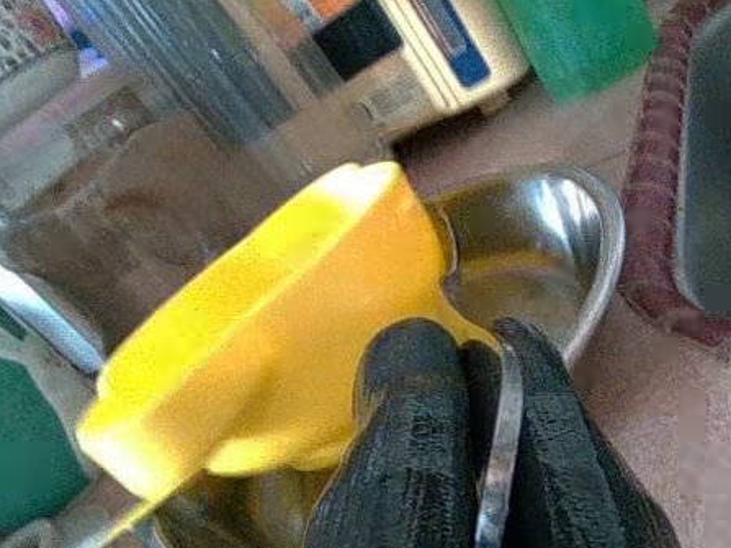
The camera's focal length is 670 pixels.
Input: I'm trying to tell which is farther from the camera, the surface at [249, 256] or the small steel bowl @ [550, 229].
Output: The surface at [249, 256]
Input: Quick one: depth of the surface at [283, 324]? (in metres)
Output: 0.158 m
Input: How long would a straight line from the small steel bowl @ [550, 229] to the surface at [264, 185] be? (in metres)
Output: 0.224 m
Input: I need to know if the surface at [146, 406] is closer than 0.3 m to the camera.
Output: Yes
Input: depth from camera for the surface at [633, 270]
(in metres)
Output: 0.193 m
